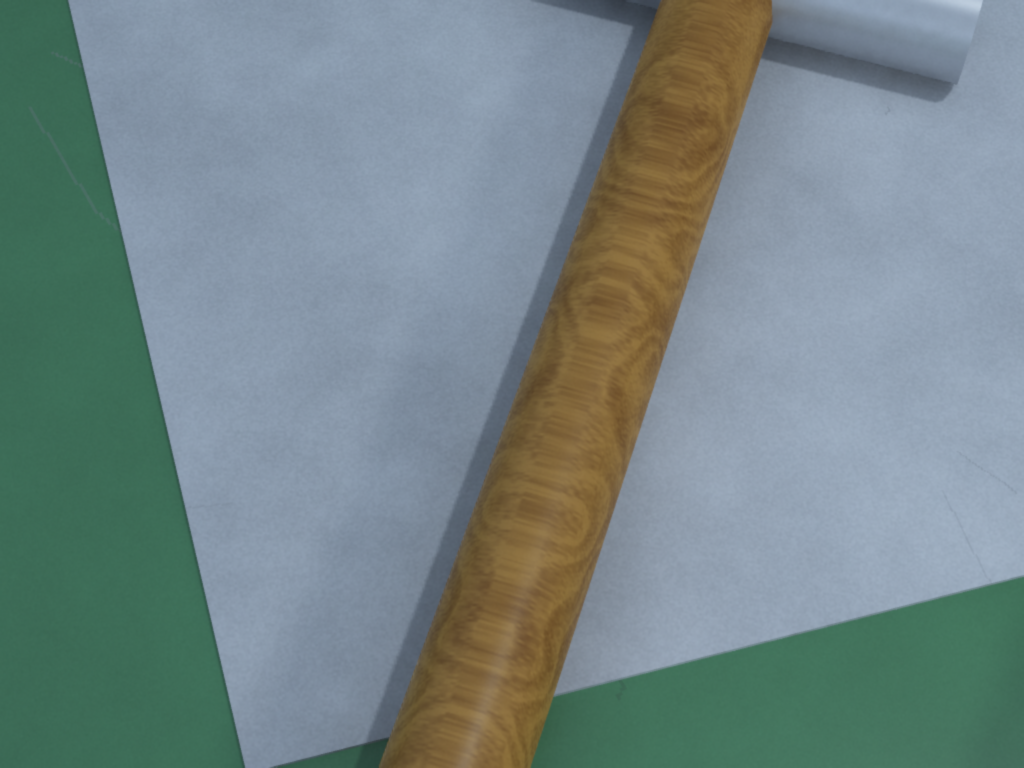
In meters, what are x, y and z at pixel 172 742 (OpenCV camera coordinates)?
(-0.061, 0.065, 0.369)

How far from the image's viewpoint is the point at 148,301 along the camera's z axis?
1.375 feet

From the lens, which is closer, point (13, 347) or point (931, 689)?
point (931, 689)

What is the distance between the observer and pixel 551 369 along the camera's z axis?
15.15 inches

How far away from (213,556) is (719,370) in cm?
10.9

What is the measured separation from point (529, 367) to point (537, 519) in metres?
0.037

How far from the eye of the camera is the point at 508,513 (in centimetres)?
36.7

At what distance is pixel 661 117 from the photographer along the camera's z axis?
0.417m

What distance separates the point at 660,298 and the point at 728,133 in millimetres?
47

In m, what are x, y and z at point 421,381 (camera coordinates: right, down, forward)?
(-0.018, -0.001, 0.411)

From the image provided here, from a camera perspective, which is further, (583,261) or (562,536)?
(583,261)

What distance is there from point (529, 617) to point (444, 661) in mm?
17

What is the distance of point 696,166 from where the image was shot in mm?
413

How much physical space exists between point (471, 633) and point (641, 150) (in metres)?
0.113

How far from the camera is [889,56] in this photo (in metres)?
0.447

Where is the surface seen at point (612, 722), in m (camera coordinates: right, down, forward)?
(0.018, 0.062, 0.373)

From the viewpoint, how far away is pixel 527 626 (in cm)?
35.6

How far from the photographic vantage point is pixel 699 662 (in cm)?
38.0

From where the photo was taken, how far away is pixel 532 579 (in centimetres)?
36.0

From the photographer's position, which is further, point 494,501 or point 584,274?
point 584,274

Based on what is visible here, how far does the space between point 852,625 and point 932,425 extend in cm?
4.8
